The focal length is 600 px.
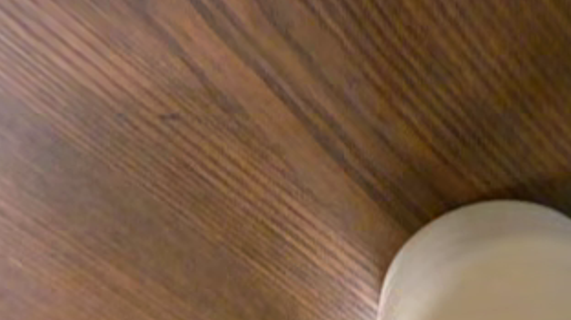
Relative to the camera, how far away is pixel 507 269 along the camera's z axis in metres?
0.105

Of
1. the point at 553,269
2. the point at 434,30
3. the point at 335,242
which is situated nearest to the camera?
the point at 553,269

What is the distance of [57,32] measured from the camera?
5.36 inches

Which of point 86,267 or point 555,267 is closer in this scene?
point 555,267

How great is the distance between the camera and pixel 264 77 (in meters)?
0.135

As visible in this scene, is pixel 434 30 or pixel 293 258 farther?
pixel 293 258

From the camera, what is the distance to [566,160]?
13.5cm

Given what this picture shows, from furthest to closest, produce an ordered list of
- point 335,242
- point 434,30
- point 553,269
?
1. point 335,242
2. point 434,30
3. point 553,269

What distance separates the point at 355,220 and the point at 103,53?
0.069 m

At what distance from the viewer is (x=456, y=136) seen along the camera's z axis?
135 mm

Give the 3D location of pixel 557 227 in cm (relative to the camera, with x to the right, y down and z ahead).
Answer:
(6.0, 1.5, 12.6)

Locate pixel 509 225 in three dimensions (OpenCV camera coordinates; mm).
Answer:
(49, 14, 125)

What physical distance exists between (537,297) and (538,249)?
20mm

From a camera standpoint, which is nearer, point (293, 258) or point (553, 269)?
point (553, 269)

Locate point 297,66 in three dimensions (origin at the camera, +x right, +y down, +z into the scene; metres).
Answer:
(0.003, -0.020, 0.133)

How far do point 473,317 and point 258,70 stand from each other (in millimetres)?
71

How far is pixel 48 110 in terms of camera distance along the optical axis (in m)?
0.143

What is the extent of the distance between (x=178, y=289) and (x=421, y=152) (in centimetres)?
7.3

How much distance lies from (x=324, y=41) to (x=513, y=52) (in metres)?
0.041

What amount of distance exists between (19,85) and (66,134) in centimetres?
1.4

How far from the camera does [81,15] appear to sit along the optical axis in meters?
0.134

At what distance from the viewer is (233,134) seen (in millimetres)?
141

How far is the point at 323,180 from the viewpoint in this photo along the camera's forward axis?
14.3 centimetres
